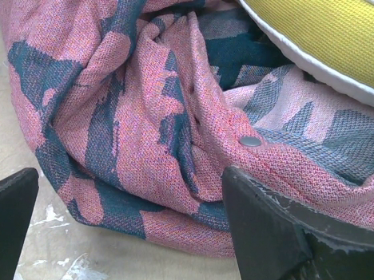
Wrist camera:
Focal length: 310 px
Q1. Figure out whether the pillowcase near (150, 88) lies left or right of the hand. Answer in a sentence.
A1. To grasp the pillowcase near (150, 88), the jaws have to slide right.

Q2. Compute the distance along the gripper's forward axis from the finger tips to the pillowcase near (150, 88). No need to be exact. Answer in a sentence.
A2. In the gripper's forward direction, the gap from the tips to the pillowcase near (150, 88) measures 7cm.

